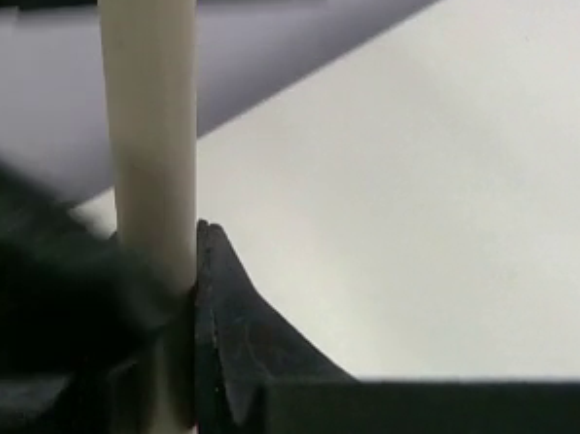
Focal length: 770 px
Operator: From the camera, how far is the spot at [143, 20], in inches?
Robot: 3.2 inches
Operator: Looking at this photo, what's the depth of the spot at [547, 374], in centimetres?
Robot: 39.8 centimetres
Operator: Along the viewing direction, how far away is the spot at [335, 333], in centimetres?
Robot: 44.6 centimetres
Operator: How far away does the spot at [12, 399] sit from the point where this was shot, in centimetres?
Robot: 7.0 centimetres
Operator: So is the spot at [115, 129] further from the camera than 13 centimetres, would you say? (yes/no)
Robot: no
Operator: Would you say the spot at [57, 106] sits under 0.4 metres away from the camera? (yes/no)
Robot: no
